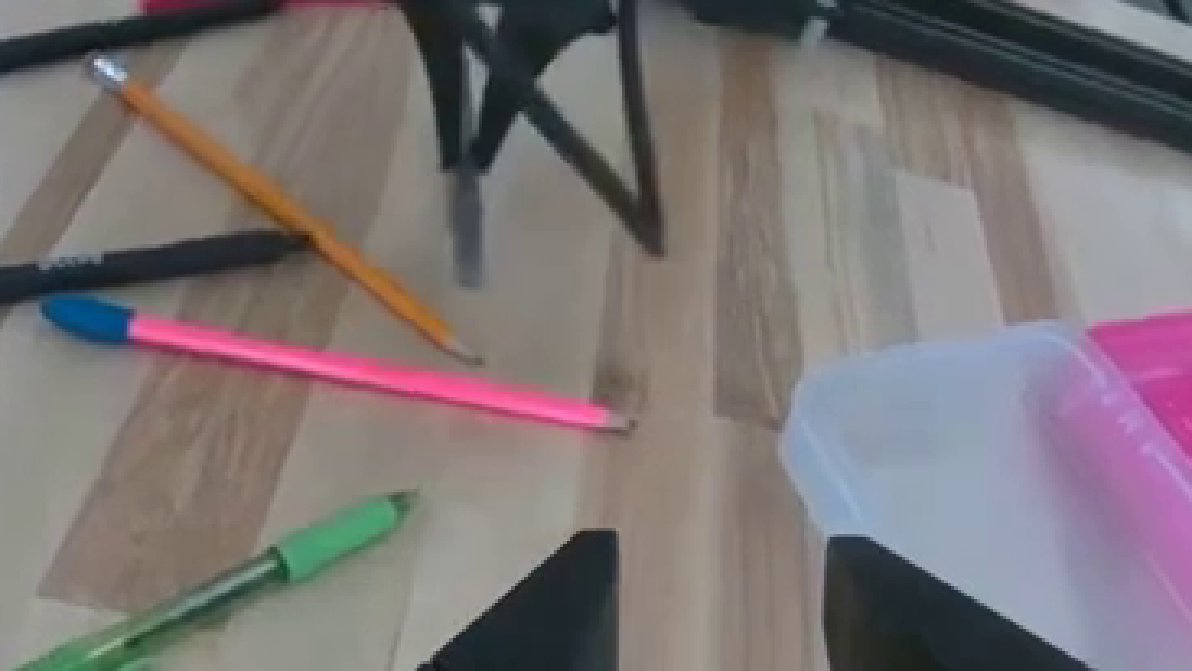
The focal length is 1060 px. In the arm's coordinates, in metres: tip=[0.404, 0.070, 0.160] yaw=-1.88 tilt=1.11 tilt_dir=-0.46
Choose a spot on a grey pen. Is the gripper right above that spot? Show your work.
Grey pen: at (464, 216)
Where the gripper would land: below the picture
Offset right in the picture ≈ -0.021 m
Offset up in the picture ≈ 0.252 m
Picture right, in the arm's axes = (cos(yaw), sin(yaw)) = (cos(-1.88), sin(-1.88)) = (-0.304, -0.953)
Picture up, in the arm's axes = (-sin(yaw), cos(yaw)) = (0.953, -0.304)
Move = offset right × picture right + offset up × picture up = -0.021 × (-0.304, -0.953) + 0.252 × (0.953, -0.304) = (0.247, -0.057) m
Goal = tip + move = (0.404, 0.070) + (0.247, -0.057) = (0.651, 0.013) m
Length of the move = √(0.247² + (-0.057)²) = 0.253 m
Lined up (within 0.02 m)? 0.253 ≥ 0.02, so no
